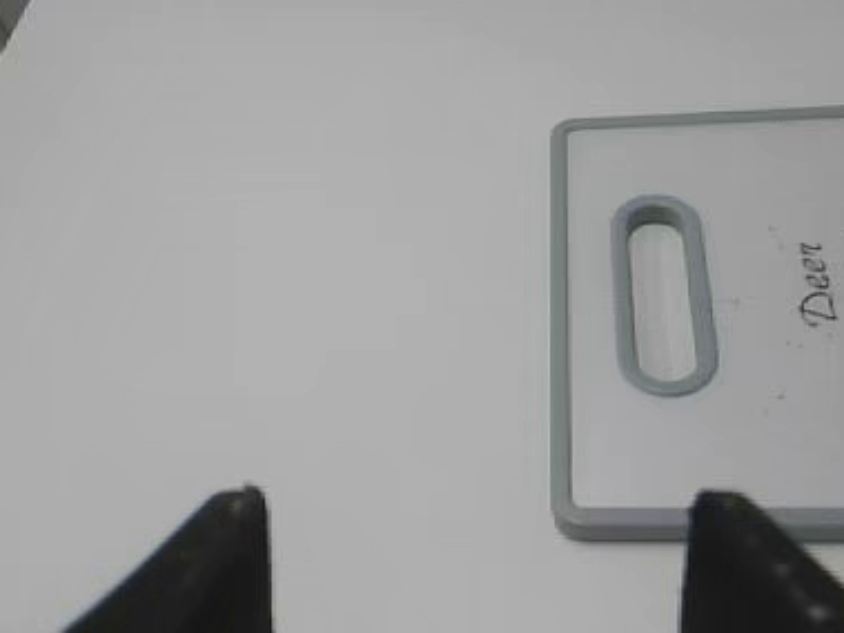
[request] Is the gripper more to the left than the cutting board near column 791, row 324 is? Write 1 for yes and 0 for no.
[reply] 1
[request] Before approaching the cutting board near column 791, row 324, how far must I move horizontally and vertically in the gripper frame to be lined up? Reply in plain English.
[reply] The sideways and vertical offset from the gripper's axis to the cutting board near column 791, row 324 is 13.7 centimetres to the right and 10.6 centimetres down.
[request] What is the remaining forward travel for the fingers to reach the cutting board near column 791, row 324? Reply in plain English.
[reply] Along the tool axis, the cutting board near column 791, row 324 sits beyond the tool tip by 32.1 centimetres.
